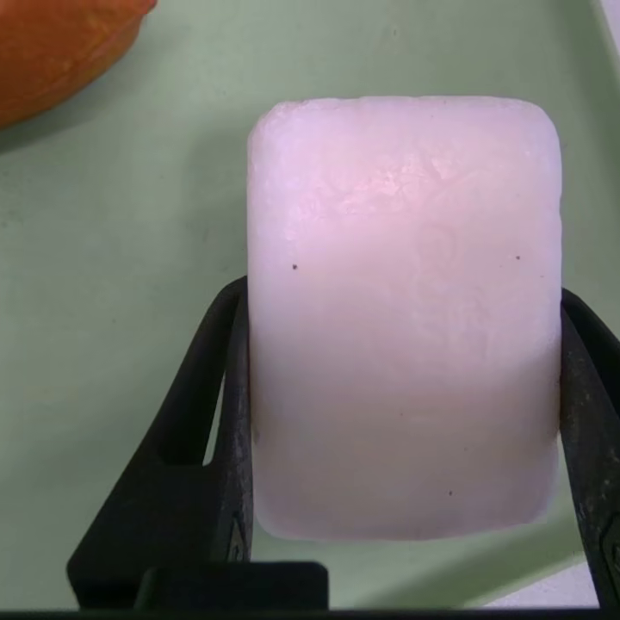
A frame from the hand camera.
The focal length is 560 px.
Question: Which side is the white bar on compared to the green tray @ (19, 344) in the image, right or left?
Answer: right

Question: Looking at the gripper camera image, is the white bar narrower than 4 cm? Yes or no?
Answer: no

